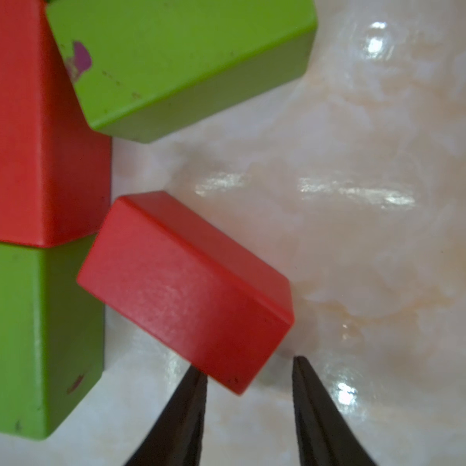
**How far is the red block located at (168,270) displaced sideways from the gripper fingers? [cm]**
From here, 2.1 cm to the left.

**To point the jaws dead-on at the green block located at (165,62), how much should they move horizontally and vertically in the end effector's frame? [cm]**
Move the gripper 2.1 cm to the left and 9.3 cm up.

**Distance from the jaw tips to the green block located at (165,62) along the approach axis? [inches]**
0.4 in more.

